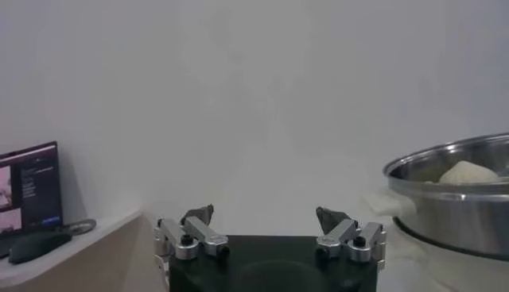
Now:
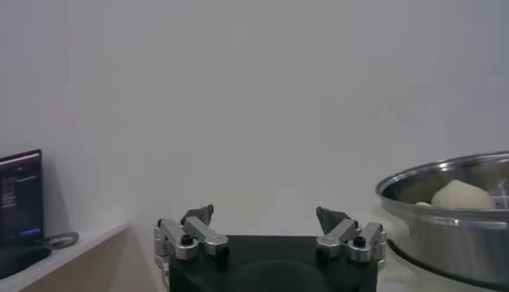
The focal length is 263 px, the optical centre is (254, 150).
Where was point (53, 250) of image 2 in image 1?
[73, 236]
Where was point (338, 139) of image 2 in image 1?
[346, 124]
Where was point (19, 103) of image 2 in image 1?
[33, 97]
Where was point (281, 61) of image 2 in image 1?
[288, 48]
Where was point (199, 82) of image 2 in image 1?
[207, 72]
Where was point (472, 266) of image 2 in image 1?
[478, 238]
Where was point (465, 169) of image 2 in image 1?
[473, 151]
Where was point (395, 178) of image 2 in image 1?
[403, 161]
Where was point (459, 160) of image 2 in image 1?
[467, 142]
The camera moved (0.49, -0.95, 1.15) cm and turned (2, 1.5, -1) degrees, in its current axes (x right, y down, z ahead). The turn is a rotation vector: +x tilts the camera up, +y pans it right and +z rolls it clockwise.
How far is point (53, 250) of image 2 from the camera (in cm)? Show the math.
Same point in image 1: (73, 236)
Lens distortion: small
Without the rotation = (73, 236) rotated by (-2, -1.5, 1) degrees = (59, 245)
Disparity in x = 59 - 53 = 6 px, too small to triangulate
Estimated depth: about 58.4 cm
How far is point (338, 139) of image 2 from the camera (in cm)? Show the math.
Same point in image 1: (346, 124)
Lens distortion: small
Without the rotation = (346, 124) rotated by (-2, -1.5, 1) degrees = (338, 135)
Disparity in y = 135 - 139 = -4 px, too small to triangulate
Estimated depth: about 67.3 cm
